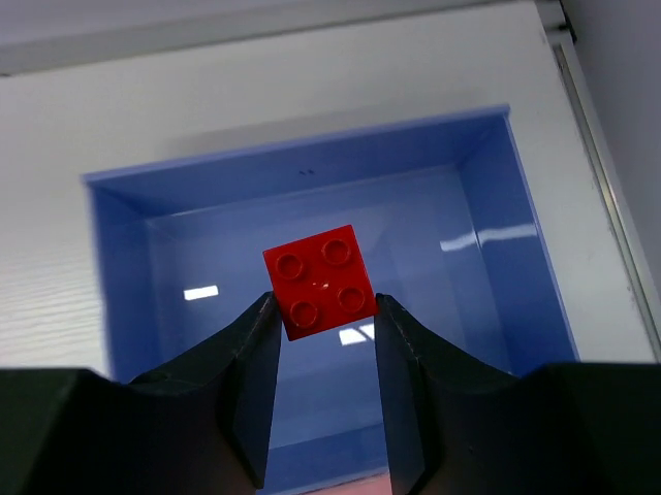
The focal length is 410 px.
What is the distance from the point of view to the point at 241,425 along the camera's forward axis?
0.082 m

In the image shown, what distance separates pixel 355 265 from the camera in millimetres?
131

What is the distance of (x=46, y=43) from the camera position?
296 mm

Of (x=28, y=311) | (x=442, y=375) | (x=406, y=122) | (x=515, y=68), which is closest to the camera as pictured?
(x=442, y=375)

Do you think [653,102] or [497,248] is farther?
[653,102]

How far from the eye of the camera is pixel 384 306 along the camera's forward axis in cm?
12.7

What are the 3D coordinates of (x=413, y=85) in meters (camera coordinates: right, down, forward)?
(0.064, -0.118, 0.297)

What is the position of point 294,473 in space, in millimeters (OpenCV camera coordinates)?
(-16, 114, 202)

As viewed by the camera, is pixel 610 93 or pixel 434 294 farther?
pixel 610 93

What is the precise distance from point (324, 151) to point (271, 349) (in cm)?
13.0

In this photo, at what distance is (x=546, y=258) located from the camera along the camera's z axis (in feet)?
0.684

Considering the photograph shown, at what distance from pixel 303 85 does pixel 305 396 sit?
0.213 m

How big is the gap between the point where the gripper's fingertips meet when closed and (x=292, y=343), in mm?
119

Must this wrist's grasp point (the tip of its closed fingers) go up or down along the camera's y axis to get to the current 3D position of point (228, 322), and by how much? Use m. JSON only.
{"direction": "down", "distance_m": 0.028}

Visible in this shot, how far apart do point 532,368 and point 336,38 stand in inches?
10.31

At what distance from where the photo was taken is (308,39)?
0.979ft

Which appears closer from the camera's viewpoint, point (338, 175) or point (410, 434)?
point (410, 434)

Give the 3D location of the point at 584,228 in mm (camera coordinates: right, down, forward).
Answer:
(184, -12, 288)

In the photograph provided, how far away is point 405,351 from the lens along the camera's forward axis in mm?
90

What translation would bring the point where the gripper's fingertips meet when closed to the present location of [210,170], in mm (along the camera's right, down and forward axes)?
(-61, -60, 64)

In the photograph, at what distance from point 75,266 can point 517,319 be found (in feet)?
0.916

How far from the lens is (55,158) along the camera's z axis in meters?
0.270

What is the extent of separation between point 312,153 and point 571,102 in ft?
0.798

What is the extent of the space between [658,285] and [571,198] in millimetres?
102

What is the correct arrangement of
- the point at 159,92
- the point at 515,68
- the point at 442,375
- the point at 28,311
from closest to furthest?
the point at 442,375 < the point at 28,311 < the point at 159,92 < the point at 515,68

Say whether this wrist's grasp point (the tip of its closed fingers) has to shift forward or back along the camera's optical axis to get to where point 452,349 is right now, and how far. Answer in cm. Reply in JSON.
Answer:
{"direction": "back", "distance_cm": 5.7}

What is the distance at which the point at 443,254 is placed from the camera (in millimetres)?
273
